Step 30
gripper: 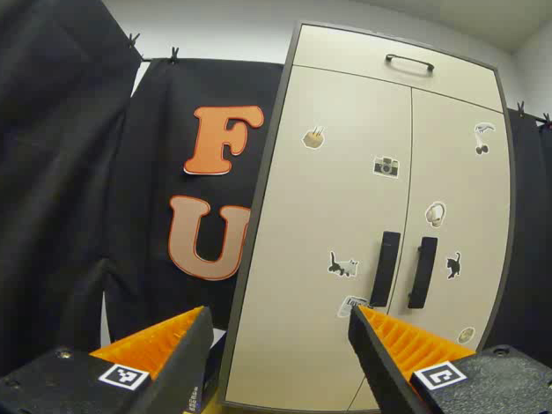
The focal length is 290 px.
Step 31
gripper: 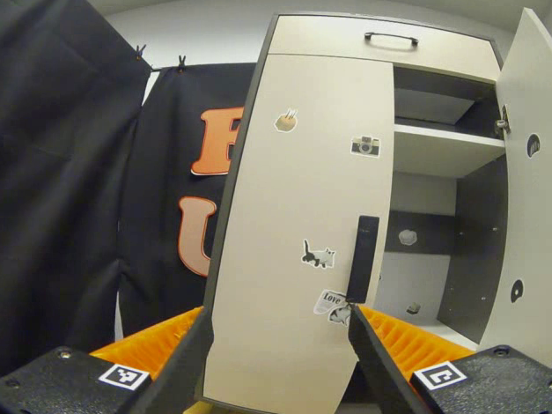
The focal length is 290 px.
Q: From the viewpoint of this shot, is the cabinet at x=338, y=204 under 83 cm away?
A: Yes
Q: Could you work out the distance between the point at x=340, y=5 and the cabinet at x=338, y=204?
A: About 204.7 cm
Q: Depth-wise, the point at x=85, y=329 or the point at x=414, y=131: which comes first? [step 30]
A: The point at x=414, y=131
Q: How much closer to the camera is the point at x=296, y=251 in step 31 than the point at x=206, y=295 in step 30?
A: 56.5 cm
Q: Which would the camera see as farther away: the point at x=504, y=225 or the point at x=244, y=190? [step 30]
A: The point at x=244, y=190
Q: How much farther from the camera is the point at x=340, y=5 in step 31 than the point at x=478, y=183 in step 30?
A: 107.9 cm
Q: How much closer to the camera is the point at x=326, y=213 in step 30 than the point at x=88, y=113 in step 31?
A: 31.1 cm
